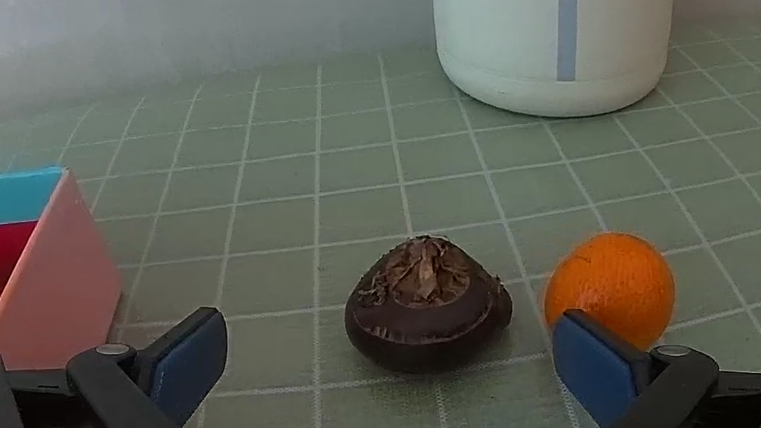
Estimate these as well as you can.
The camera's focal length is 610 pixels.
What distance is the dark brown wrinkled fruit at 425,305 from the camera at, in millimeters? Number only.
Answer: 169
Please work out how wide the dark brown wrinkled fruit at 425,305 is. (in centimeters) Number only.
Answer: 4.3
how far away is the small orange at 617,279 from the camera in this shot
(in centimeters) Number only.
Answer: 15.5
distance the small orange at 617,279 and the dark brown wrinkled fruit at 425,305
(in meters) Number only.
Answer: 0.053
